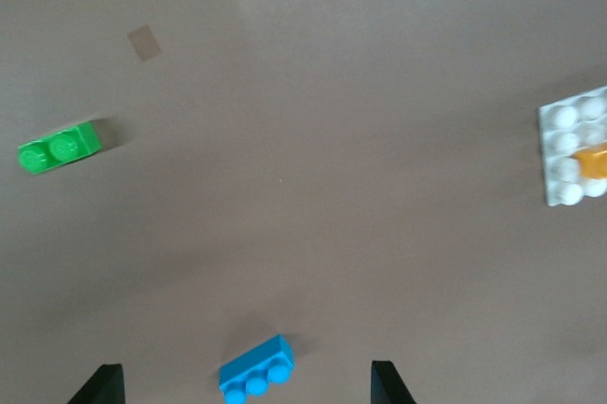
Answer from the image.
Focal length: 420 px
The object referred to as the block at (264, 364) is roughly 9.9 centimetres long.
The photo places the block at (264, 364) at a depth of 51.2 centimetres.
A gripper closing on the block at (264, 364) needs an opening of about 5.4 centimetres.
